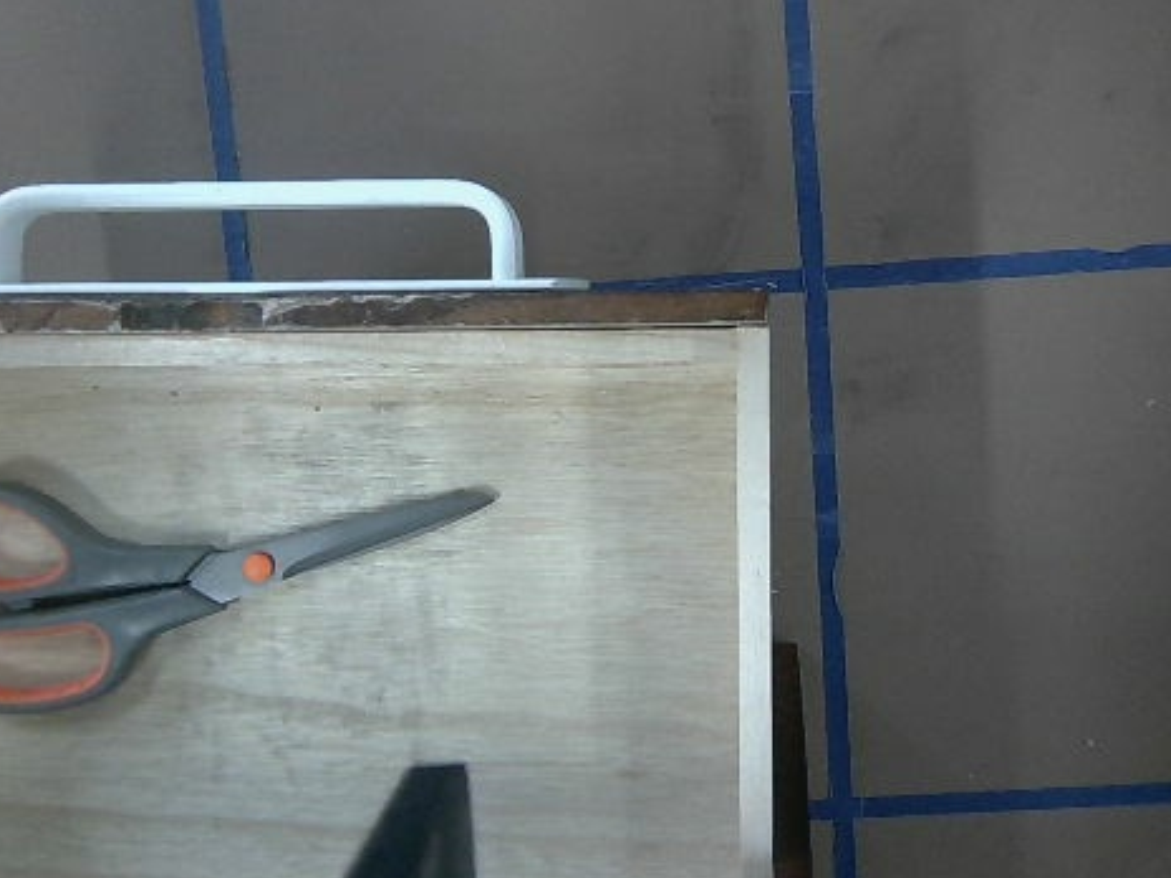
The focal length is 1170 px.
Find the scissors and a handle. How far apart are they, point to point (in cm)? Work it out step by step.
Scissors: pixel (84, 599), depth ≈ 39.0 cm
Handle: pixel (29, 662), depth ≈ 39.6 cm
Difference in the image plane ≈ 3.2 cm
Depth difference = 39.6 − 39.0 = 0.6 cm
Distance = √(difference in the image plane² + depth difference²) = √(3.2² + 0.6²) = 3.3 cm
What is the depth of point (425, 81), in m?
0.49
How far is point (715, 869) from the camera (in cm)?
39.3
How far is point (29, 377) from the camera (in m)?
0.39
